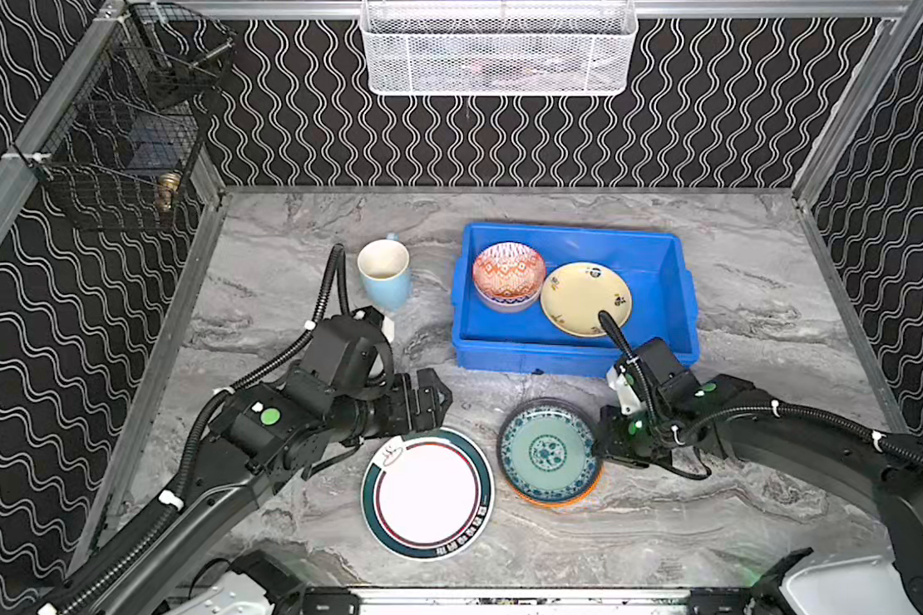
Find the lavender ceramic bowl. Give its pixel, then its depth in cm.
(498, 305), 97.8 cm
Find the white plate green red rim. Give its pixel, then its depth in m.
(427, 491), 0.850 m
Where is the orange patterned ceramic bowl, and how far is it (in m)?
(505, 272), 1.046 m
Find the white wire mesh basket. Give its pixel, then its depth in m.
(493, 31), 0.605 m
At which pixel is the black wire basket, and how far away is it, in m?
(132, 135), 0.925 m
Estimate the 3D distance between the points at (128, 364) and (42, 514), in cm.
25.2
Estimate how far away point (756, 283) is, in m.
1.089
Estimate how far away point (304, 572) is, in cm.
80.4
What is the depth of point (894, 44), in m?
0.983
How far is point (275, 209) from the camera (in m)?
1.204
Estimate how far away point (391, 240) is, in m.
1.015
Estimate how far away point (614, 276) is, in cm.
106.6
